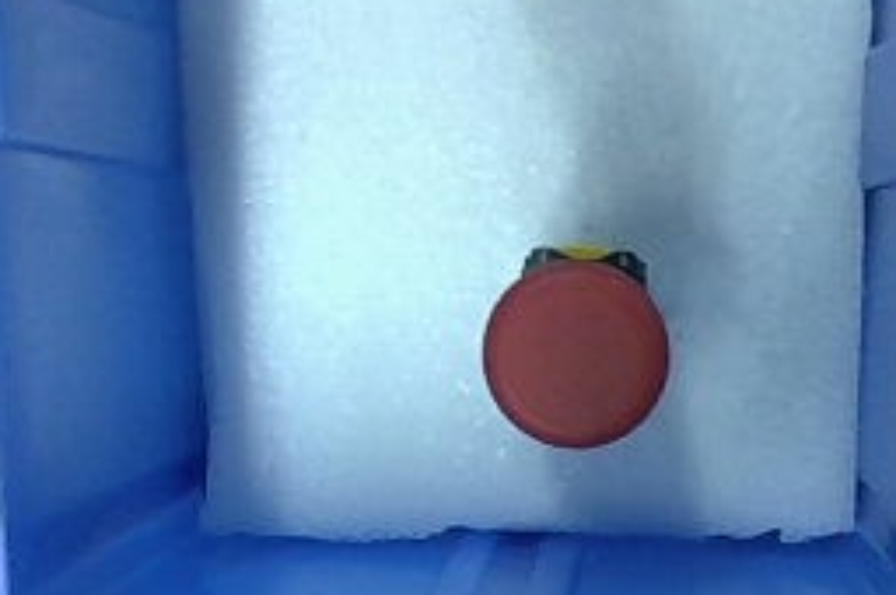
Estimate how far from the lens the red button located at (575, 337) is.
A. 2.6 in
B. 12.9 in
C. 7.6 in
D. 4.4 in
B
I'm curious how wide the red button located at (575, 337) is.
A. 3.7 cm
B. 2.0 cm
A
